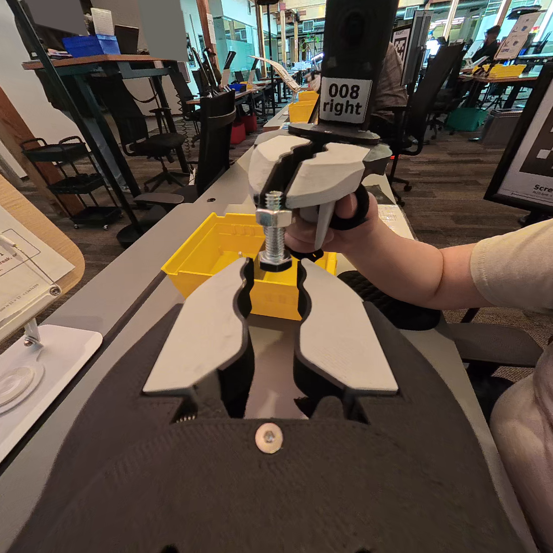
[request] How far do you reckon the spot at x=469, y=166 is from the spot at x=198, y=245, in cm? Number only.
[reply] 350.4
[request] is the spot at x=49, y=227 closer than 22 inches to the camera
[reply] Yes
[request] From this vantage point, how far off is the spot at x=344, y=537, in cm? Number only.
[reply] 3.8
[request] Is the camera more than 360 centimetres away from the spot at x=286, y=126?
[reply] No
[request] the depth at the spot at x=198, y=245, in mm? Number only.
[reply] 493
